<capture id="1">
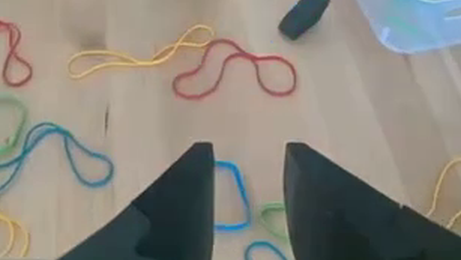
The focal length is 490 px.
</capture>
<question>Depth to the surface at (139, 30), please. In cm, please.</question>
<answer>About 48.4 centimetres.</answer>
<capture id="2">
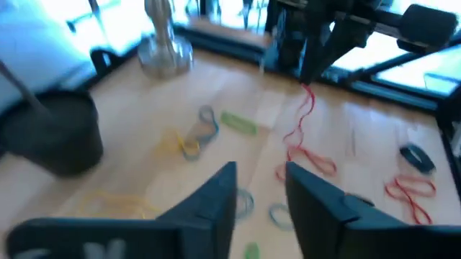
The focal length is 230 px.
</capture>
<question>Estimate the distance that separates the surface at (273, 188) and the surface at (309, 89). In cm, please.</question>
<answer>About 28.2 centimetres.</answer>
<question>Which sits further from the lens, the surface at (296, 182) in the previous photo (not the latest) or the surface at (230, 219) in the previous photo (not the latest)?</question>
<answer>The surface at (230, 219) in the previous photo (not the latest).</answer>
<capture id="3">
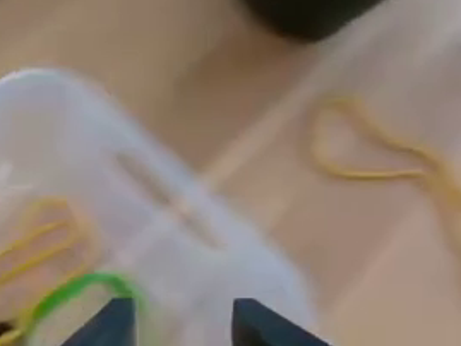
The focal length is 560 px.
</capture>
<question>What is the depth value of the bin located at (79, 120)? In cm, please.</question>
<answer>About 27.5 centimetres.</answer>
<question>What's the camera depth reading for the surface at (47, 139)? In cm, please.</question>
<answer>About 26.4 centimetres.</answer>
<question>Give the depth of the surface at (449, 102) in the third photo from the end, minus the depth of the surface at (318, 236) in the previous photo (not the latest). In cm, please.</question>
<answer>38.4 centimetres.</answer>
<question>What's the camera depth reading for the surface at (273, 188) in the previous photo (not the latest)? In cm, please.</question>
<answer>About 37.3 centimetres.</answer>
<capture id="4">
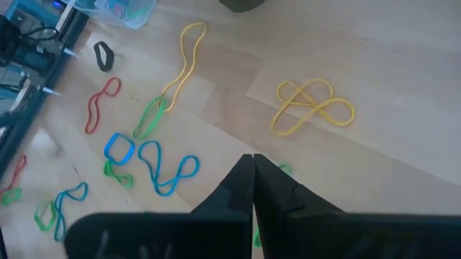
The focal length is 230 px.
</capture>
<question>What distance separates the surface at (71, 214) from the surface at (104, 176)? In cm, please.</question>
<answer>About 9.3 centimetres.</answer>
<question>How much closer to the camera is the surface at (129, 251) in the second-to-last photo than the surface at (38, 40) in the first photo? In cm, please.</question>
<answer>21.3 centimetres.</answer>
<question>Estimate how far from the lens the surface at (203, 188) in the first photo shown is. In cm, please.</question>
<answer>About 8.7 centimetres.</answer>
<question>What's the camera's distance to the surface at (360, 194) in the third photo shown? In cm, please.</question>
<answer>About 32.6 centimetres.</answer>
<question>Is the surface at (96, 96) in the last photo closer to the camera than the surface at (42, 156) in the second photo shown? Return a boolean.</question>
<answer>False</answer>
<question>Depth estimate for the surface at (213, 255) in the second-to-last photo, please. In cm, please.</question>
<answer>About 27.7 centimetres.</answer>
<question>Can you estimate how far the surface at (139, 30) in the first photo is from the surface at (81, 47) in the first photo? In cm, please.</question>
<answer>About 5.9 centimetres.</answer>
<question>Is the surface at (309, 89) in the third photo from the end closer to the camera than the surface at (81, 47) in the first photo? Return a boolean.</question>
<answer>False</answer>
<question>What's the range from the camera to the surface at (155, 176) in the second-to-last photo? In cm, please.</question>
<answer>About 28.0 centimetres.</answer>
